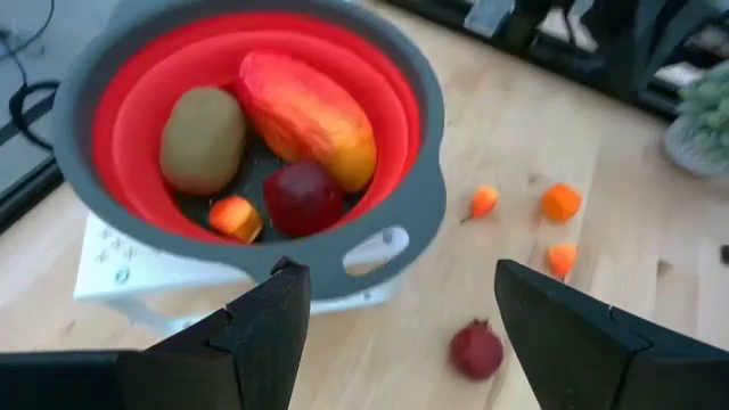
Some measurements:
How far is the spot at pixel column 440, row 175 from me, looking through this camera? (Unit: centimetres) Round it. 18 centimetres
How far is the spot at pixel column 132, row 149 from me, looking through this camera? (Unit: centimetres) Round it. 21 centimetres
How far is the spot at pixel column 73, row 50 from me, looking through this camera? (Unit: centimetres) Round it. 162 centimetres
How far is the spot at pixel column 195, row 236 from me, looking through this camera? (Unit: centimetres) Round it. 19 centimetres
